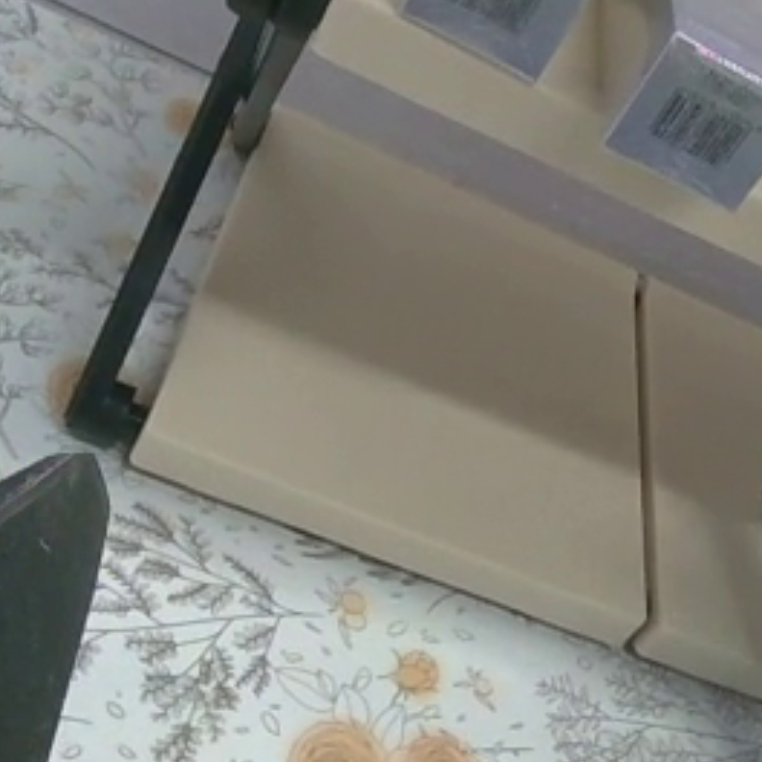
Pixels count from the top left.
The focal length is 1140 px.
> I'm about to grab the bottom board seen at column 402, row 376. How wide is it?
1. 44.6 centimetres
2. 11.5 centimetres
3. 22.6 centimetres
3. 22.6 centimetres
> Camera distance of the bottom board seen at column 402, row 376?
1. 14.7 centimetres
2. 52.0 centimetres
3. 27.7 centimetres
2. 52.0 centimetres
